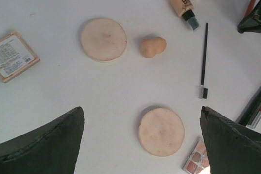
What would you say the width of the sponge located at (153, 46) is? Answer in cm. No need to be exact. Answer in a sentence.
I'd say 4cm.

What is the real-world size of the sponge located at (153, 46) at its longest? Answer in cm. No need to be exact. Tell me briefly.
Looks like 5cm.

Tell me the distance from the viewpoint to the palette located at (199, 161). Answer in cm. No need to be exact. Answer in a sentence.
The depth is 40cm.

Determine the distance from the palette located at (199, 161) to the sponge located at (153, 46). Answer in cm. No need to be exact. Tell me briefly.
Roughly 23cm.

